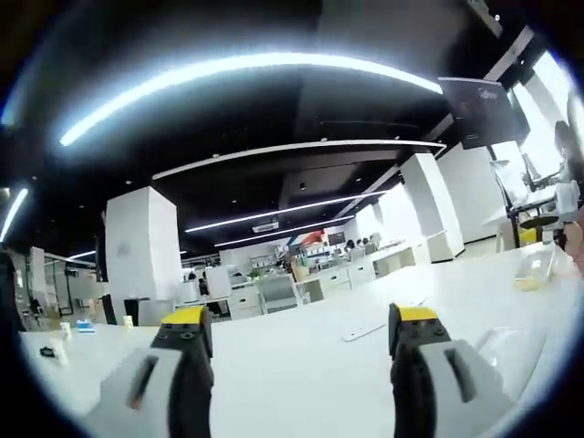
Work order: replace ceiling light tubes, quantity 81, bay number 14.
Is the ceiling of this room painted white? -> No, the ceiling is dark.
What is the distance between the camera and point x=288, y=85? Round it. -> Approx. 6 feet
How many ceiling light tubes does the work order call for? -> 81 tubes
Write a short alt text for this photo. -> A wide-angle view from a robot's gripper over a white table in an open office with a dark ceiling and bright strip lights.
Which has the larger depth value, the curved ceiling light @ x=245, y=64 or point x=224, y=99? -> Point x=224, y=99
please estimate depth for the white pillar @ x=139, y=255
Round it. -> Approx. 7 feet
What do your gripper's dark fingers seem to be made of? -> Plastic or rubber, by the look of them
